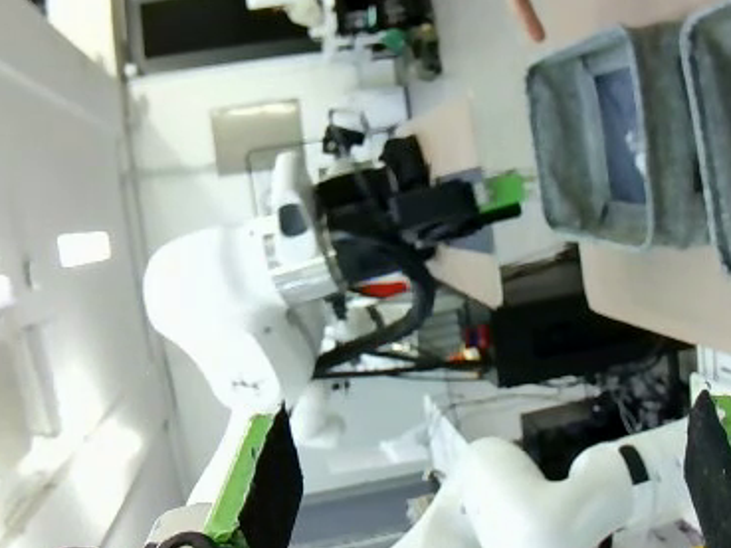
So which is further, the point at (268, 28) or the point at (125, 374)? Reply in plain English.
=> In terms of distance to the camera, between the point at (268, 28) and the point at (125, 374) the larger belongs to the point at (268, 28).
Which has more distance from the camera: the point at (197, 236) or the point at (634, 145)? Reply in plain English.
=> Between the point at (634, 145) and the point at (197, 236), the object deeper in the scene is the point at (634, 145).
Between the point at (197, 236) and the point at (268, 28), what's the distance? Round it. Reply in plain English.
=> The segment joining the point at (197, 236) and the point at (268, 28) has a length of 5.9 metres.
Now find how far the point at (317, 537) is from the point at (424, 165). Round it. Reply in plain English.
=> In the real scene, the point at (424, 165) and the point at (317, 537) are separated by 3.5 metres, point to point.
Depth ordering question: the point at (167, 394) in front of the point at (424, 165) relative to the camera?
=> no
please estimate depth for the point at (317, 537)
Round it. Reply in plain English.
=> The point at (317, 537) sits 5.1 metres from the camera.
